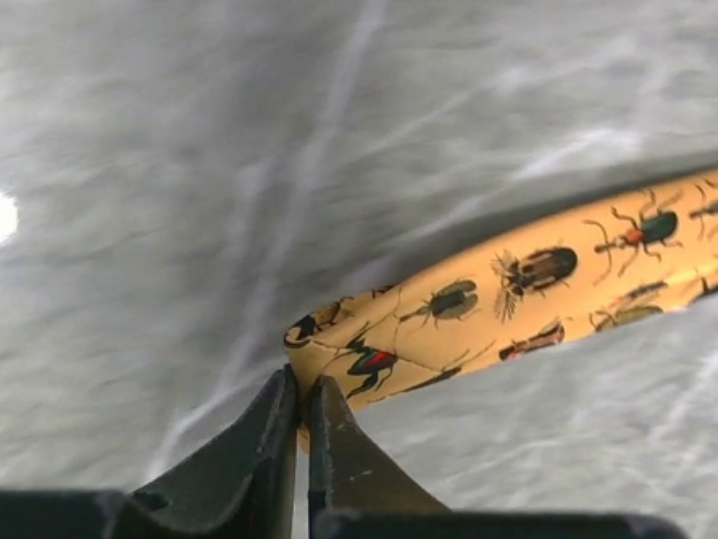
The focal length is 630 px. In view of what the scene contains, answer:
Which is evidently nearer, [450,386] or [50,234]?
[50,234]

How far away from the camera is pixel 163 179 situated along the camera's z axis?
149mm

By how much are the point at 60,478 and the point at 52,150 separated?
0.092 m

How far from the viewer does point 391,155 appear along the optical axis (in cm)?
16.6

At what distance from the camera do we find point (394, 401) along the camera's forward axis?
0.198 metres

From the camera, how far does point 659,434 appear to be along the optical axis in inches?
9.85

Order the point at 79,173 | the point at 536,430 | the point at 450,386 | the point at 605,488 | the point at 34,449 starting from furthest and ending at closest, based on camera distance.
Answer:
the point at 605,488 → the point at 536,430 → the point at 450,386 → the point at 34,449 → the point at 79,173

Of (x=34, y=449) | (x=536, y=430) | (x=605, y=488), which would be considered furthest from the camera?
(x=605, y=488)

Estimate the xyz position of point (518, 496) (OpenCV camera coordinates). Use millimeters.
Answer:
(61, 86, 237)

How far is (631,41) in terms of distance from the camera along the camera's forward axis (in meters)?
0.177

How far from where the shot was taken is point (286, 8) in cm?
14.4

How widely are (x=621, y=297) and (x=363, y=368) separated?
0.088m

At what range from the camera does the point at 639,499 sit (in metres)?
0.264

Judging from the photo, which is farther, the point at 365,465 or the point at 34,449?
the point at 34,449

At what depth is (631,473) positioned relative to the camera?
25.5 cm

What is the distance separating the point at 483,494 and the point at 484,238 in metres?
0.103

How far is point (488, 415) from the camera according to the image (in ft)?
0.704

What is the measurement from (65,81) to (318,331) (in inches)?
3.15

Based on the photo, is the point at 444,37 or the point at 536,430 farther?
the point at 536,430

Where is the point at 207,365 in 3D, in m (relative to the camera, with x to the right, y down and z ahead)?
(-0.042, 0.027, 0.171)

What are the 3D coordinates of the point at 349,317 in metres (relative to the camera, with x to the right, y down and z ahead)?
(-0.003, 0.012, 0.160)

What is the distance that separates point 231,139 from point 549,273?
95mm
